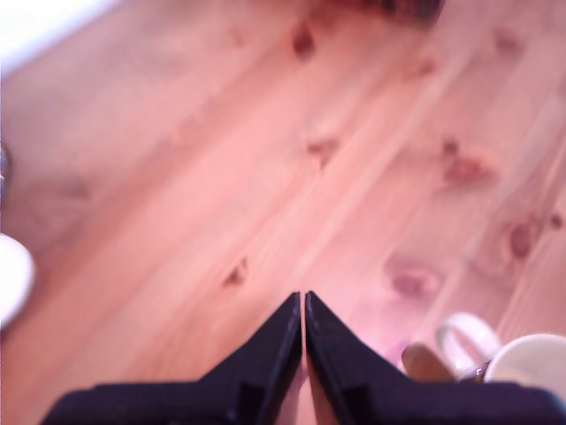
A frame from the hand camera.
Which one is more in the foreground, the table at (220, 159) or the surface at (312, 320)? surface at (312, 320)
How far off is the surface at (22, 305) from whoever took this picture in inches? 11.8
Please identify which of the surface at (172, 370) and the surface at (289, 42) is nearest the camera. surface at (172, 370)
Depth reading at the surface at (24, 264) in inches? 11.6
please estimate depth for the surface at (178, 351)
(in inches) 11.3
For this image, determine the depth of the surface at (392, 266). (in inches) 12.7
